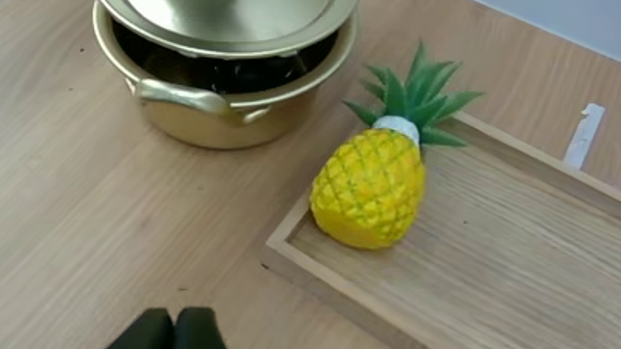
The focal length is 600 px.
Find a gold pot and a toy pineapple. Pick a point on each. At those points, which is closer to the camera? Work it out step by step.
Gold pot: pixel (232, 127), depth ≈ 35.8 cm
Toy pineapple: pixel (366, 196), depth ≈ 31.0 cm
Depths: 31.0 < 35.8
Closer to the camera: toy pineapple
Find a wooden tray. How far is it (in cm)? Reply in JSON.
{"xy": [566, 303], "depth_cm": 33.8}
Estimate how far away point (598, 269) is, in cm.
35.1
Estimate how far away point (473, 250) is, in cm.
35.5
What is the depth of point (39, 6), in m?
0.479
